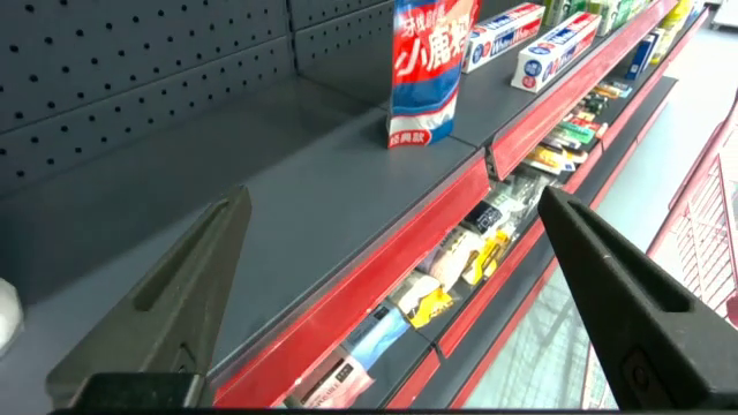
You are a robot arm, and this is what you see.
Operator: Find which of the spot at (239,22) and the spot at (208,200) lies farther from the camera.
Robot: spot at (239,22)
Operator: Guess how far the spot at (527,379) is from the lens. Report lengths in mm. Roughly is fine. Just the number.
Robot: 1151
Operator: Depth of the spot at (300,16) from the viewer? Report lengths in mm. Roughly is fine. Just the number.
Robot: 557
